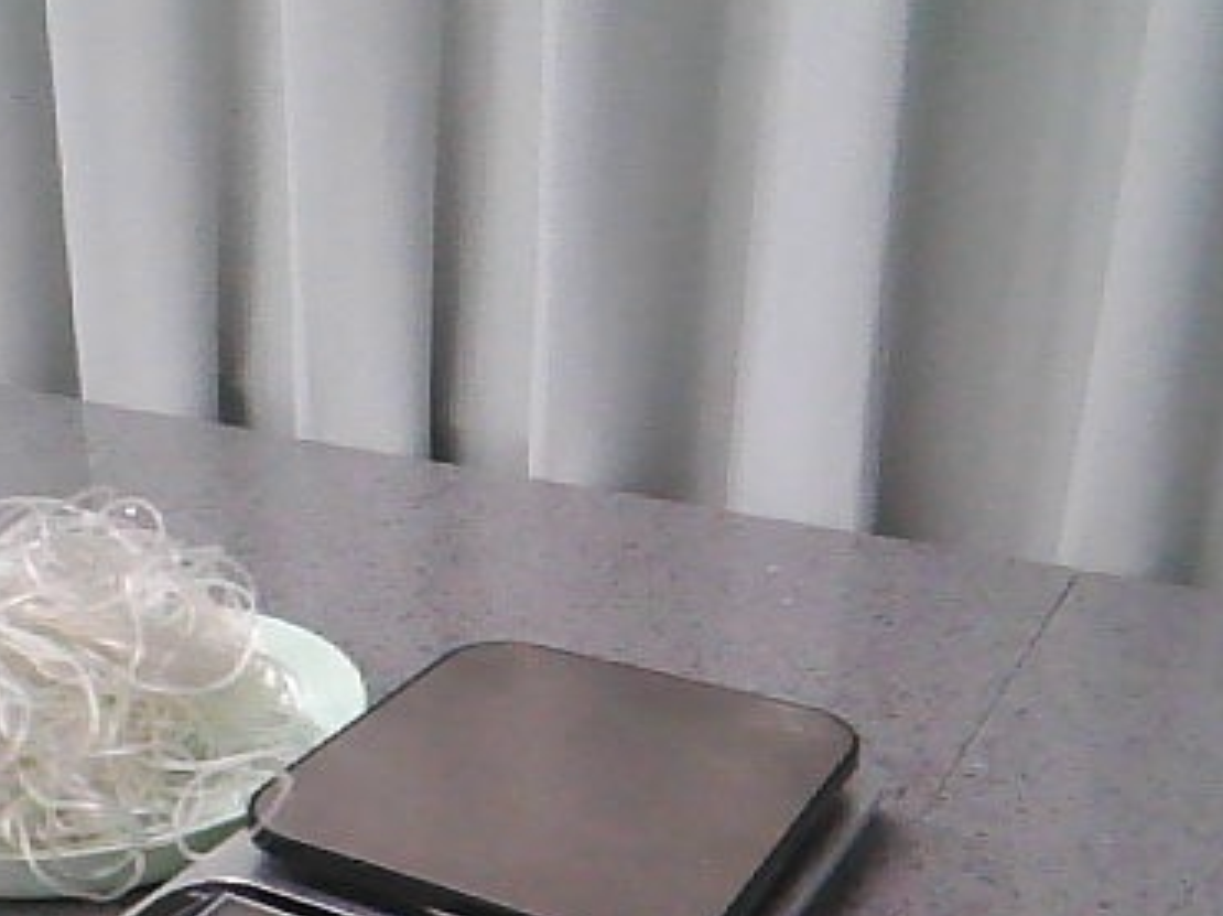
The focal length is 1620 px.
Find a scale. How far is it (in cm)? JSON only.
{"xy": [537, 798], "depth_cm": 45.0}
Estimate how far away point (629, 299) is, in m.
0.796
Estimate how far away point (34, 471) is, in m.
0.842
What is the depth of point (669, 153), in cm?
77.3
